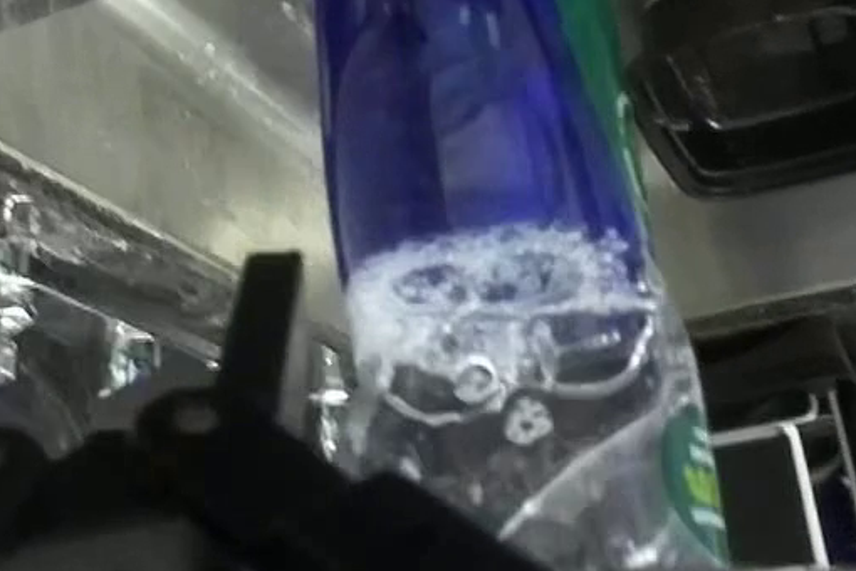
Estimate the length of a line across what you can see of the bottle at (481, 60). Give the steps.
True size ≈ 5.5 cm
Endpoints: (318, 90), (612, 36)
Size in pixels = √((612 − 318)² + (90 − 36)²) = 299 px
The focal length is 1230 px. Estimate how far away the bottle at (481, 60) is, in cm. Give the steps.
Depth = focal length × true size ÷ size in pixels = 1230 × 5.5 ÷ 299 = 22.6 cm
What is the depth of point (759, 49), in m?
0.732
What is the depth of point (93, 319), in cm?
65.9
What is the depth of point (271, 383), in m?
0.126
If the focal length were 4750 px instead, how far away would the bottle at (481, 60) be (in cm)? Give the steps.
Depth = focal length × true size ÷ size in pixels = 4750 × 5.5 ÷ 299 = 87.4 cm
